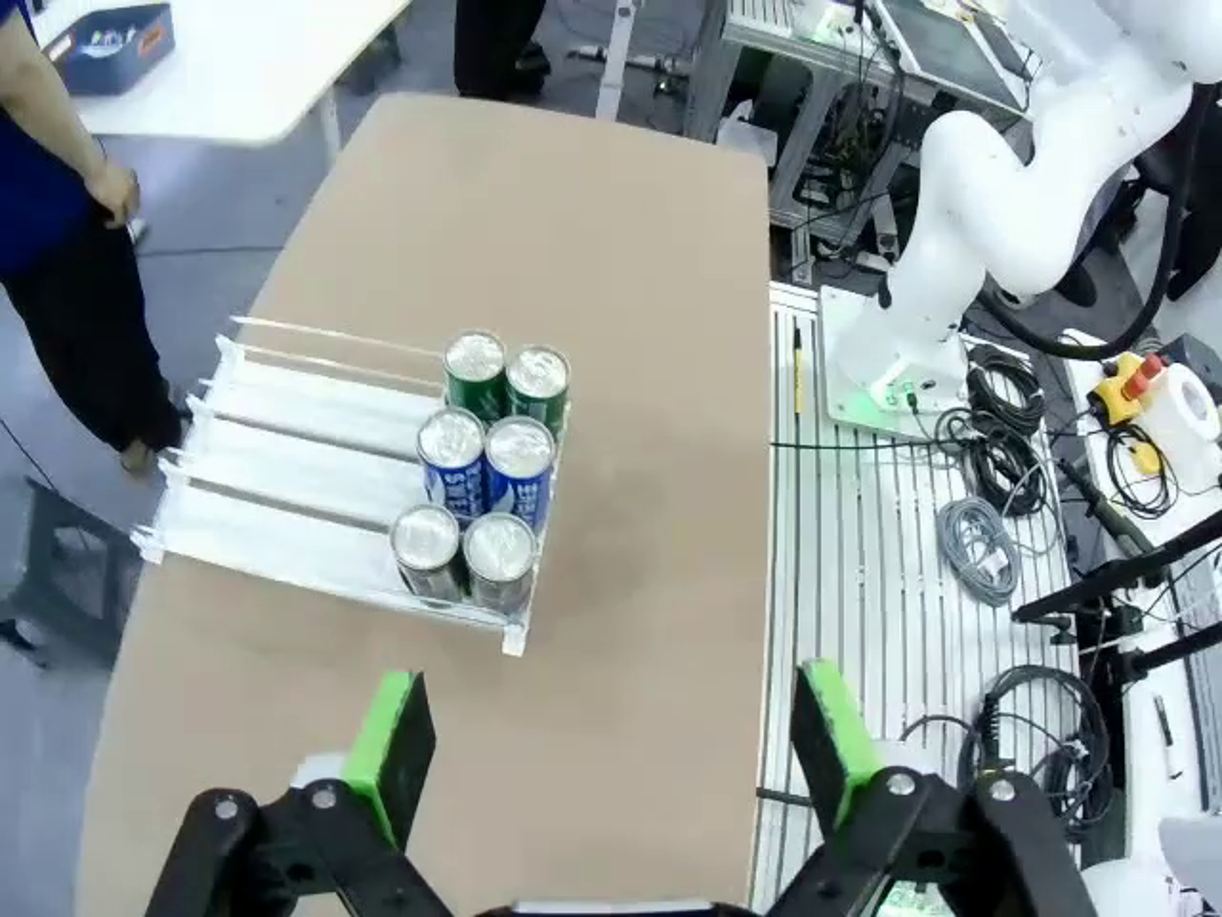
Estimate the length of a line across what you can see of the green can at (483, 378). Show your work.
Real size ≈ 4.6 cm
Endpoints: (447, 378), (505, 378)
Apparent size = 505 − 447 = 58 px
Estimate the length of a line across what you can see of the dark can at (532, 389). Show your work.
Real size ≈ 4.5 cm
Endpoints: (508, 387), (565, 394)
Apparent size = √((565 − 508)² + (394 − 387)²) = 57 px
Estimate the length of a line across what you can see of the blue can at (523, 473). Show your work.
Real size ≈ 4.8 cm
Endpoints: (489, 469), (551, 477)
Apparent size = √((551 − 489)² + (477 − 469)²) = 63 px
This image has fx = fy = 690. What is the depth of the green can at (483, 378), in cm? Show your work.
Depth = focal length × real size ÷ apparent size = 690 × 4.6 ÷ 58 = 54.7 cm
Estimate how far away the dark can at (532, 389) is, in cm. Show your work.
Depth = focal length × real size ÷ apparent size = 690 × 4.5 ÷ 57 = 54.5 cm
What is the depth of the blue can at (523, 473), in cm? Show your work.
Depth = focal length × real size ÷ apparent size = 690 × 4.8 ÷ 63 = 52.6 cm
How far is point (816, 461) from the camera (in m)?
0.880
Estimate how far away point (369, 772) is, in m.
0.104
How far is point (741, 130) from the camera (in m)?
2.030
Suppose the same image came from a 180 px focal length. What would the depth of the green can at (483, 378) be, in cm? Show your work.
Depth = focal length × real size ÷ apparent size = 180 × 4.6 ÷ 58 = 14.3 cm
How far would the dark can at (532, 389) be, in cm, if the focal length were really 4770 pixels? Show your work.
Depth = focal length × real size ÷ apparent size = 4770 × 4.5 ÷ 57 = 376.6 cm
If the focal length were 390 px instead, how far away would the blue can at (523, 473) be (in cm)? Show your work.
Depth = focal length × real size ÷ apparent size = 390 × 4.8 ÷ 63 = 29.7 cm
